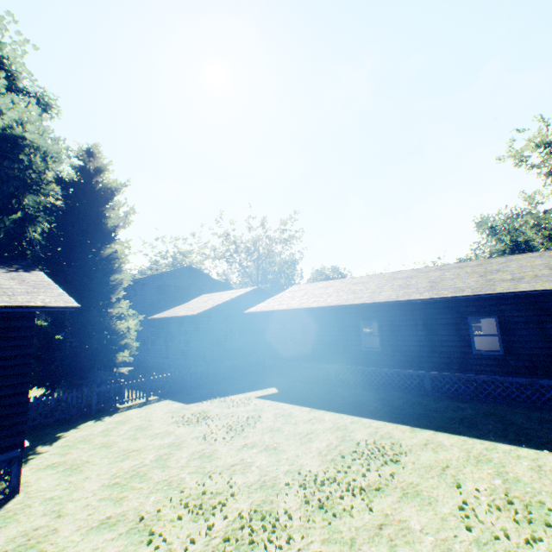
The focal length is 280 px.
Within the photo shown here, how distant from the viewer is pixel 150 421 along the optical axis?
37.2 ft

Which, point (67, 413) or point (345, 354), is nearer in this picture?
point (67, 413)

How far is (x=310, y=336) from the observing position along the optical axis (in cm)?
1723

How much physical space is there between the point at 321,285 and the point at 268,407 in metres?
10.9

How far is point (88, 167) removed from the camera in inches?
728

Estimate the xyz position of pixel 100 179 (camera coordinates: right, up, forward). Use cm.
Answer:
(-1163, 637, 1828)

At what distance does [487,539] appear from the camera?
4.72 metres

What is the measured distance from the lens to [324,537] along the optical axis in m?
4.93

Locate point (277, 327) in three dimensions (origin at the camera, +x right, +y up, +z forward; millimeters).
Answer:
(89, -3524, 18953)

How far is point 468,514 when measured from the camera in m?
5.32

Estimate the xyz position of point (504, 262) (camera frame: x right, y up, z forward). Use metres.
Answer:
(11.99, 0.70, 14.50)

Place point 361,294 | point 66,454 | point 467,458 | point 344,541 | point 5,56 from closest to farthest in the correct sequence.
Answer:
point 344,541 → point 467,458 → point 66,454 → point 361,294 → point 5,56

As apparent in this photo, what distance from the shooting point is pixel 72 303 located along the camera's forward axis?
7.09 m

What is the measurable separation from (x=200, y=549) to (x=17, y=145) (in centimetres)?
2257

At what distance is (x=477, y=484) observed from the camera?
622 centimetres

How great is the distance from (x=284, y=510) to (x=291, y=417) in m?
5.34

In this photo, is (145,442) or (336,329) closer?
(145,442)

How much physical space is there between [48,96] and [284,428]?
34254 mm

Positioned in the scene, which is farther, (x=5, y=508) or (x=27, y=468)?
(x=27, y=468)

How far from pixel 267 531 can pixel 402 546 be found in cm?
234

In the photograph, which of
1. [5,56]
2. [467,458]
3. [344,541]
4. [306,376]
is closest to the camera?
[344,541]

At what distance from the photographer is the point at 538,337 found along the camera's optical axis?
426 inches

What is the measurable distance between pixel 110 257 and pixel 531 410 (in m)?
22.0
